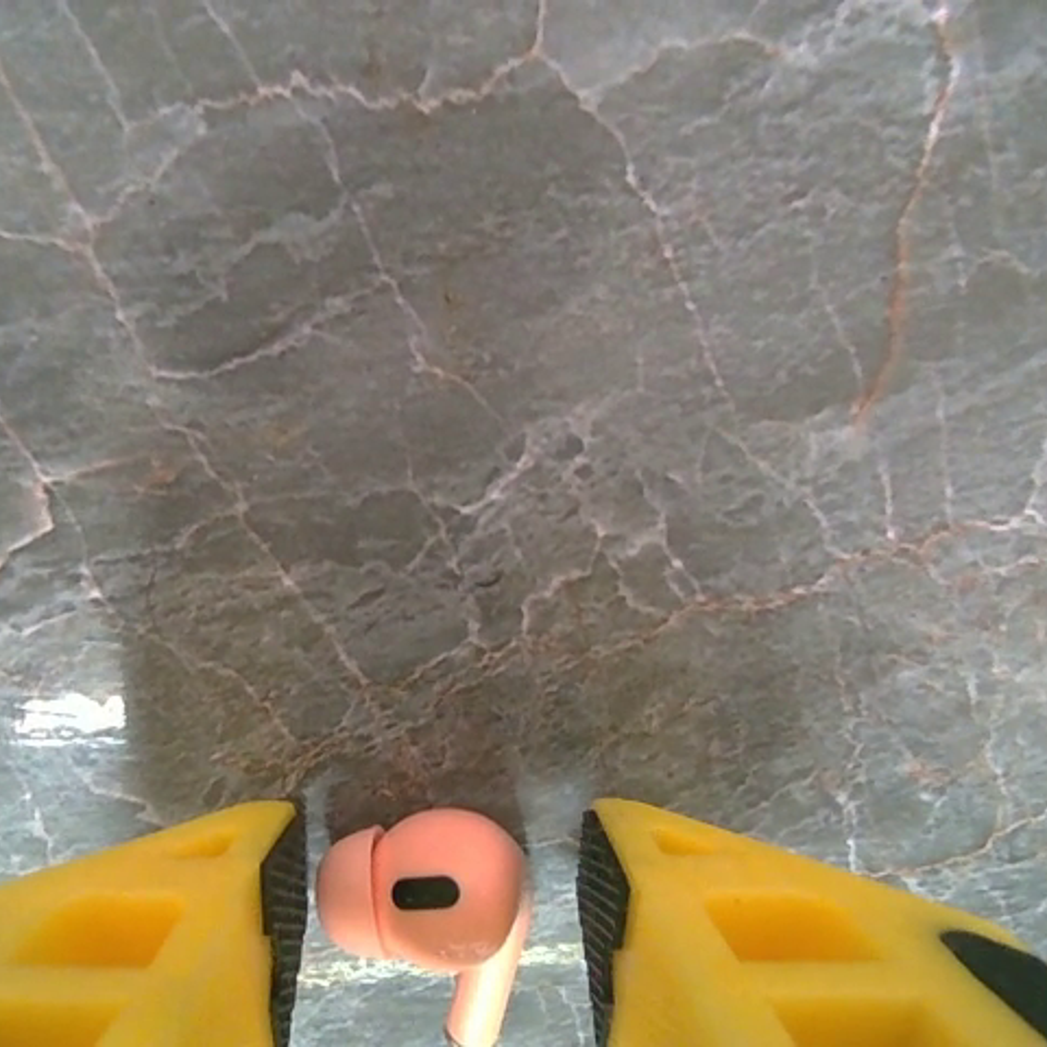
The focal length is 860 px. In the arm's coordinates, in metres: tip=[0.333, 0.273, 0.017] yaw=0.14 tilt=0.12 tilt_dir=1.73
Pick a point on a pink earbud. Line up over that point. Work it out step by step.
Pink earbud: pixel (426, 893)
Spot straight below the gripper: (446, 837)
Gap right in the image: about -0.002 m
Gap up in the image: about 0.000 m
Image right, in the arm's axes = (cos(yaw), sin(yaw)) = (cos(0.14), sin(0.14)) = (0.990, 0.140)
Image up, in the arm's axes = (-sin(yaw), cos(yaw)) = (-0.140, 0.990)
Move = gap right * image right + gap up * image up = -0.002 * (0.990, 0.140) + 0.000 * (-0.140, 0.990) = (-0.002, 0.000) m
Goal = tip + move = (0.333, 0.273) + (-0.002, 0.000) = (0.331, 0.273) m
Length of the move = sqrt((-0.002)^2 + 0.000^2) = 0.002 m
Lined up to begin with (within 0.02 m)? 0.002 < 0.02, so yes
